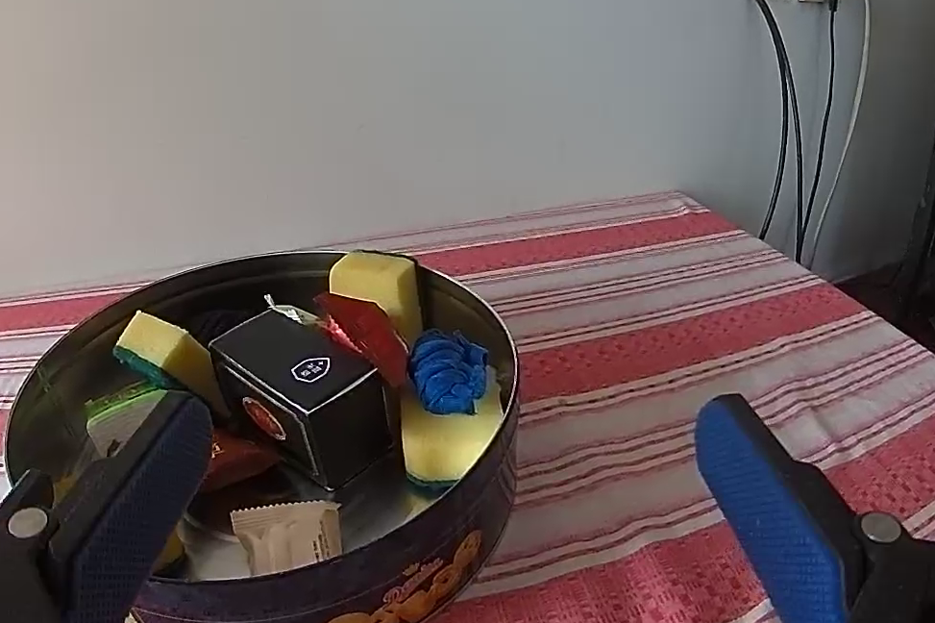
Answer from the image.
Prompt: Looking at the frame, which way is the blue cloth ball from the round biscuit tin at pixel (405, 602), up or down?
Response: Up

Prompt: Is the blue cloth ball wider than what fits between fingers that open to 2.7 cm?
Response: Yep

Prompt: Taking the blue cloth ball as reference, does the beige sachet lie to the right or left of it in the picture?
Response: Left

